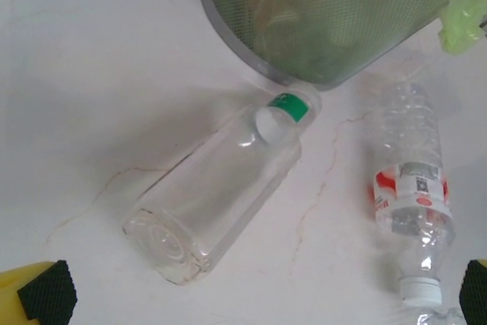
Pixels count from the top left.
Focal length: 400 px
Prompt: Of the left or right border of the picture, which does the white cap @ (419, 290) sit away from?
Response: left

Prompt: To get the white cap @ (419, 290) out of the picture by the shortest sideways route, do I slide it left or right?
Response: right

